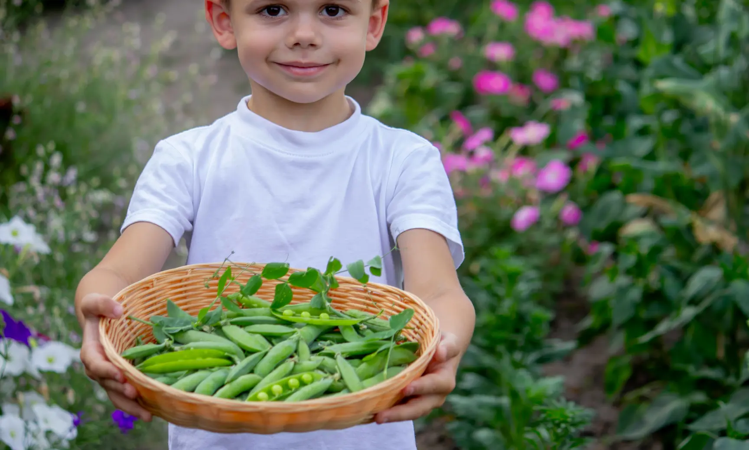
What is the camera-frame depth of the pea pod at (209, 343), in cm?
149.1
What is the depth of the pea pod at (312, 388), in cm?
135.6
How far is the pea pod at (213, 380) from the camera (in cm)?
137.5
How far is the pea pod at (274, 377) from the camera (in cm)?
139.8
